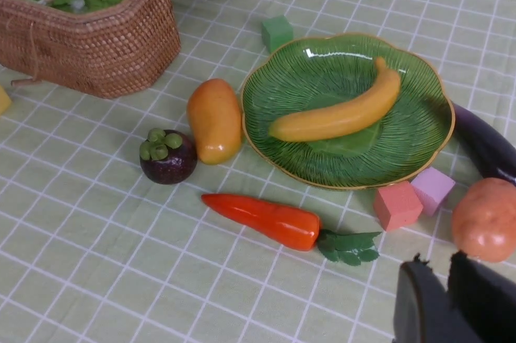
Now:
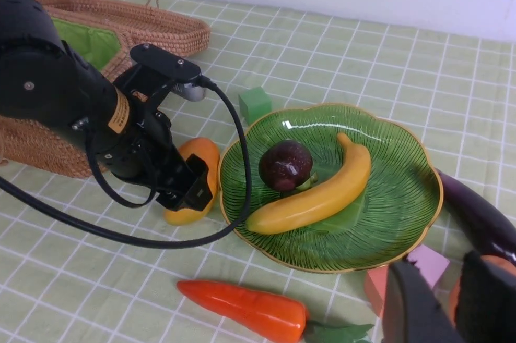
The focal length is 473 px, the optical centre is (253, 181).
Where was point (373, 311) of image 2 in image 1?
[381, 225]
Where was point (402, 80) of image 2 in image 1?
[423, 14]
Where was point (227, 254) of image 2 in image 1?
[247, 172]
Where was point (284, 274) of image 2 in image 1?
[300, 192]
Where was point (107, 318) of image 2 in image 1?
[138, 224]
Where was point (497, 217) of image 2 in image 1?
[504, 144]
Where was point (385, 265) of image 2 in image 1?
[394, 183]
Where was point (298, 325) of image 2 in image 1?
[312, 233]
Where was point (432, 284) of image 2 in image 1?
[438, 204]
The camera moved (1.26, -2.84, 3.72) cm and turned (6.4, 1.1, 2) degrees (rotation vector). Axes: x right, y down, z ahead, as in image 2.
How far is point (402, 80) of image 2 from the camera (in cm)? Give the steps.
Same point in image 1: (423, 14)
Lens distortion: small
Corrected for the turn = (423, 14) rotated by (-6.4, -1.1, -2) degrees = (403, 67)
Disparity in y = 67 - 80 = -13 px
Pixels from centre = 67 - 181 = -114 px
Depth = (focal length * move down - pixels from centre * move ahead) / disparity = (473 * (-2.84) - (-114) * 3.72) / (-13) = (-1343.32 - (-424.08)) / (-13) = -919.24 / (-13) = 70.7 cm
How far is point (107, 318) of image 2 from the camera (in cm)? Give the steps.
Same point in image 1: (138, 224)
Lens distortion: small
Corrected for the turn = (138, 224) rotated by (-6.4, -1.1, -2) degrees = (129, 283)
Disparity in y = 283 - 318 = -35 px
Pixels from centre = 283 - 181 = 102 px
Depth = (focal length * move down - pixels from centre * move ahead) / disparity = (473 * (-2.84) - 102 * 3.72) / (-35) = (-1343.32 - 379.44) / (-35) = -1722.76 / (-35) = 49.2 cm
